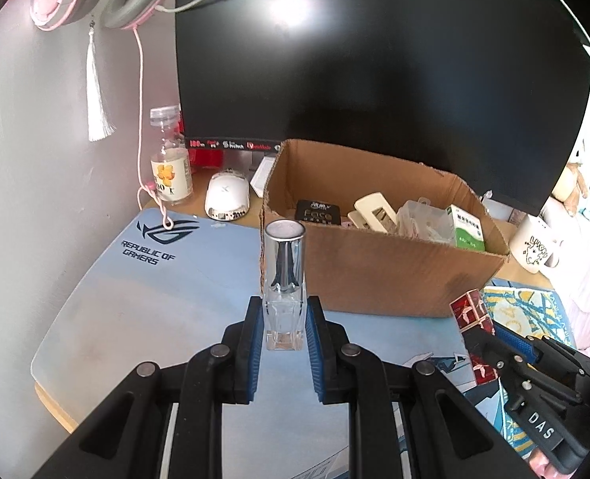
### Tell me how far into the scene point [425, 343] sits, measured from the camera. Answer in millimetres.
208

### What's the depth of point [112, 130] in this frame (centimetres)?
22

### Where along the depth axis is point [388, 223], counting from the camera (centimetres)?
23

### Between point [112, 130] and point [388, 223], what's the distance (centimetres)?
34

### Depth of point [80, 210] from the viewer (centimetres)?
23

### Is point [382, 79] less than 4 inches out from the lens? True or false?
False.

